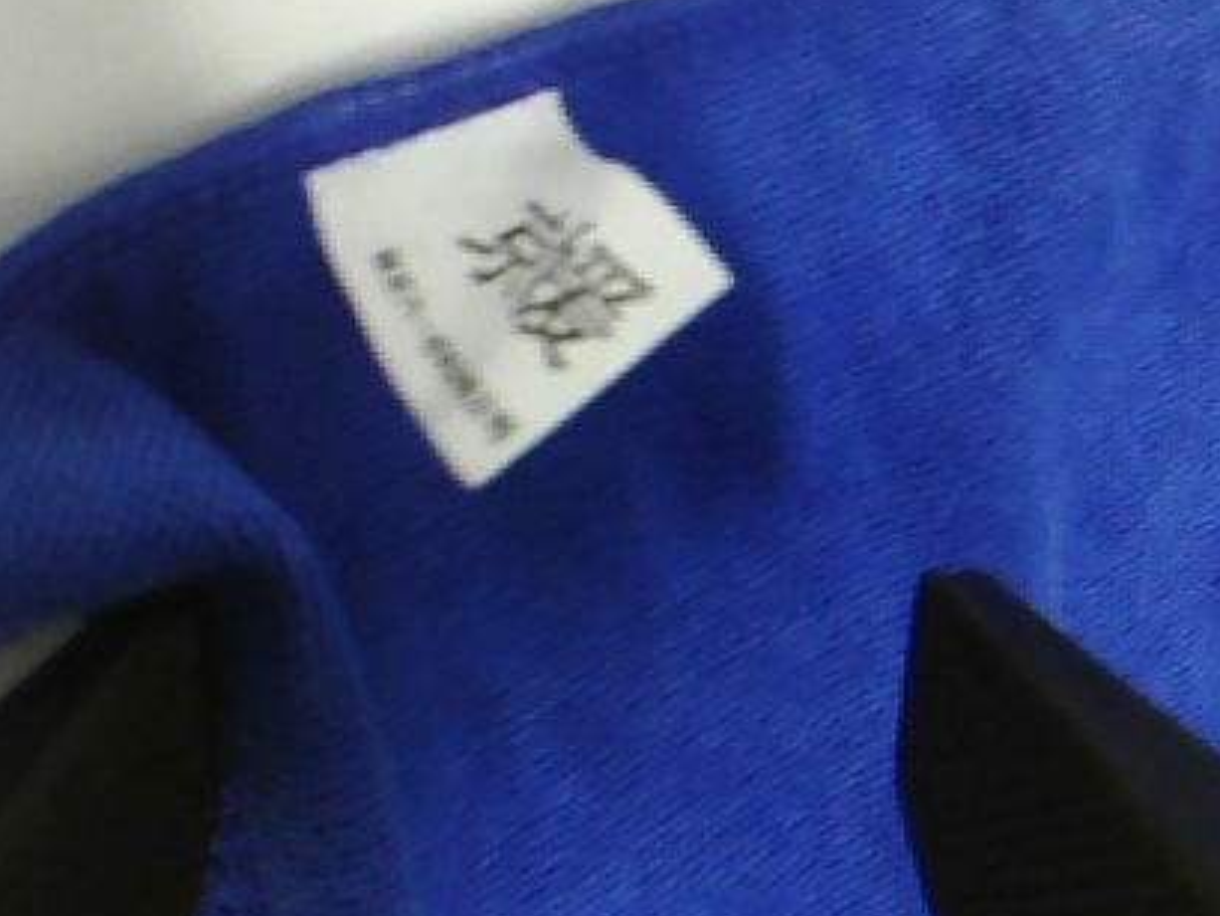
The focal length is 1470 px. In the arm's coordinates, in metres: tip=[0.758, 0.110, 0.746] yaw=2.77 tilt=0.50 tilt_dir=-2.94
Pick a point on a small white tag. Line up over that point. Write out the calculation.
Small white tag: at (508, 261)
Spot straight below the gripper: (486, 635)
Offset right in the image ~ -0.003 m
Offset up in the image ~ 0.035 m
Image right, in the arm's axes = (cos(yaw), sin(yaw)) = (cos(2.77), sin(2.77)) = (-0.932, 0.363)
Image up, in the arm's axes = (-sin(yaw), cos(yaw)) = (-0.363, -0.932)
Move = offset right * image right + offset up * image up = -0.003 * (-0.932, 0.363) + 0.035 * (-0.363, -0.932) = (-0.010, -0.034) m
New position = tip + move = (0.758, 0.110) + (-0.010, -0.034) = (0.748, 0.076) m
Length of the move = sqrt((-0.010)**2 + (-0.034)**2) = 0.035 m
Lined up already (within 0.02 m)? 0.035 >= 0.02, so no
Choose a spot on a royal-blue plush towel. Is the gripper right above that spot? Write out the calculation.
Royal-blue plush towel: at (1090, 168)
Spot straight below the gripper: (486, 635)
Offset right in the image ~ 0.068 m
Offset up in the image ~ 0.044 m
Image right, in the arm's axes = (cos(yaw), sin(yaw)) = (cos(2.77), sin(2.77)) = (-0.932, 0.363)
Image up, in the arm's axes = (-sin(yaw), cos(yaw)) = (-0.363, -0.932)
Move = offset right * image right + offset up * image up = 0.068 * (-0.932, 0.363) + 0.044 * (-0.363, -0.932) = (-0.079, -0.016) m
New position = tip + move = (0.758, 0.110) + (-0.079, -0.016) = (0.679, 0.094) m
Length of the move = sqrt((-0.079)**2 + (-0.016)**2) = 0.081 m
Lined up (within 0.02 m)? 0.081 >= 0.02, so no
